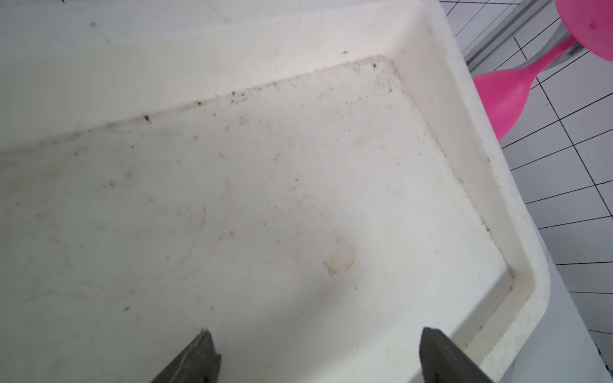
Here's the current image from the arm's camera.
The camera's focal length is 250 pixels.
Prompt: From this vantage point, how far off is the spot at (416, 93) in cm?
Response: Along the camera's viewing axis, the spot at (416, 93) is 15.8 cm out.

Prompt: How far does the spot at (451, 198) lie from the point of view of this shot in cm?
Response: The spot at (451, 198) is at a depth of 15.0 cm.

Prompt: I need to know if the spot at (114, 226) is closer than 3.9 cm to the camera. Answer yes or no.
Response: No

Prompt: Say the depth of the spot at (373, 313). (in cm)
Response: Looking through the camera, the spot at (373, 313) is about 11.6 cm away.

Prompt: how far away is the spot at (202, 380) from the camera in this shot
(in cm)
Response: Relative to the camera, the spot at (202, 380) sits at a depth of 8.2 cm.

